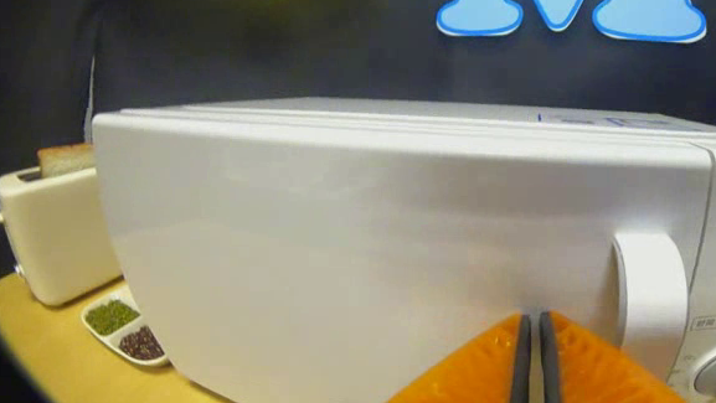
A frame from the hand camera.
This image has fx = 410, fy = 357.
3D dist pixel (250, 86) to pixel (232, 72) (mm):
47
front-most of pixel (446, 47), pixel (250, 86):
pixel (446, 47)
range to pixel (431, 310) (mm):
144
